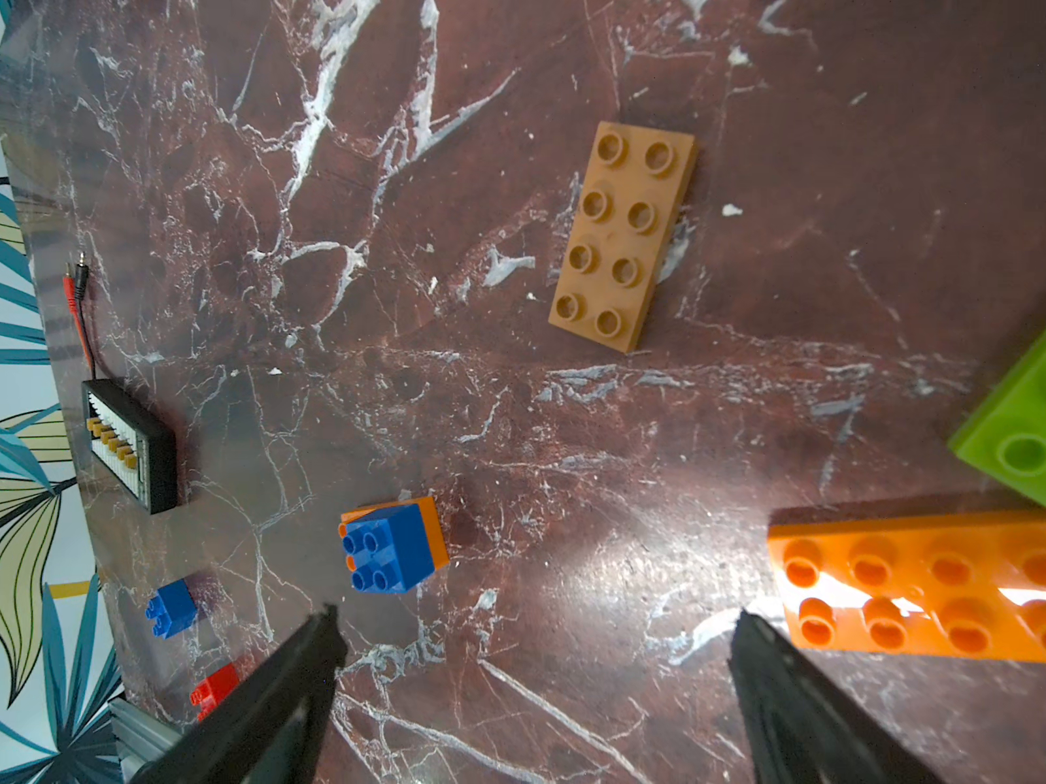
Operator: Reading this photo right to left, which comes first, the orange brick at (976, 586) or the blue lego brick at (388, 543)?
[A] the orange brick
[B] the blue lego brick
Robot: A
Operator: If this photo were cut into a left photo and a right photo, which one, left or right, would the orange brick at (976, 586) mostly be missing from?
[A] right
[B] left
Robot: B
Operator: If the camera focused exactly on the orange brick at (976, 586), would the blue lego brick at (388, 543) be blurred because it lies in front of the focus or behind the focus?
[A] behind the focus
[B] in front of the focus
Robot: A
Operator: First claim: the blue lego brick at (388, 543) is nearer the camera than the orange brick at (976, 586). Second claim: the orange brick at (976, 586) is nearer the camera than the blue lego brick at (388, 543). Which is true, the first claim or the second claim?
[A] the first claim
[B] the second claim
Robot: B
